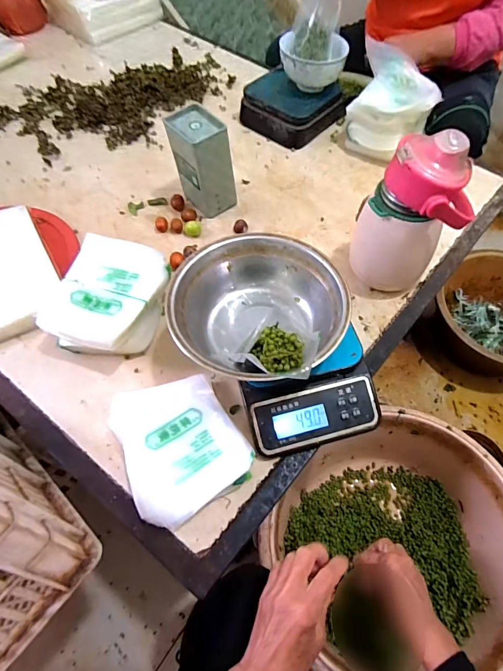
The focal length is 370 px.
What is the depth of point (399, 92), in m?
0.591
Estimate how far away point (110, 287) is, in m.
0.446
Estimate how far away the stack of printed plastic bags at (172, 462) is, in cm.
40.9
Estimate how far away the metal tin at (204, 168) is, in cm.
55.9
